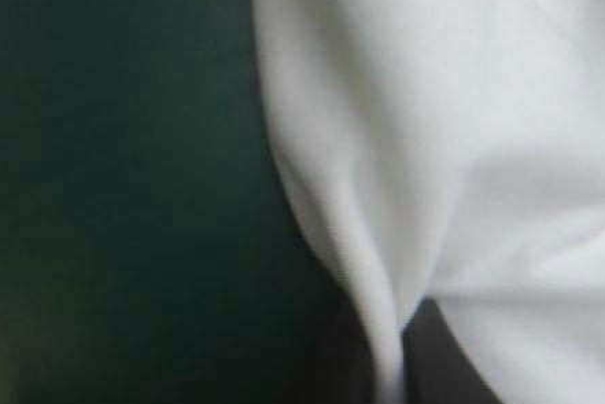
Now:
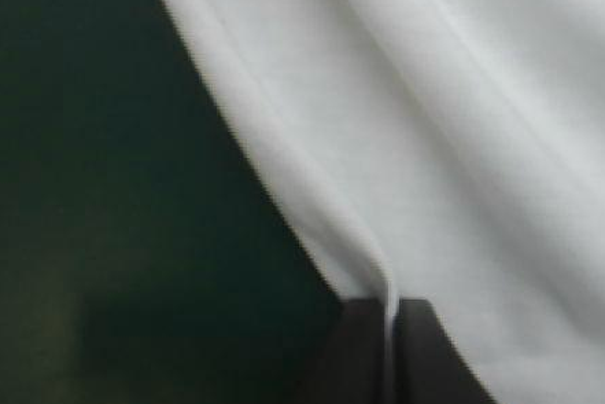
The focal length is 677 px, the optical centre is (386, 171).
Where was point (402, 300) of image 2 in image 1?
moved
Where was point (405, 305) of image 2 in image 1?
on the gripper
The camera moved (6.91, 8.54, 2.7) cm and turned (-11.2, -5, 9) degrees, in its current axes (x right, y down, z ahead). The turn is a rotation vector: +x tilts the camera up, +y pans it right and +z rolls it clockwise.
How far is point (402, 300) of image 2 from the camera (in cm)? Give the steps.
Same point in image 1: it moved, so can't triangulate
Depth ~ 11.6 cm
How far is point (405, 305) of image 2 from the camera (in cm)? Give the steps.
Same point in image 1: it moves with the camera, so can't triangulate
Depth ~ 11.3 cm
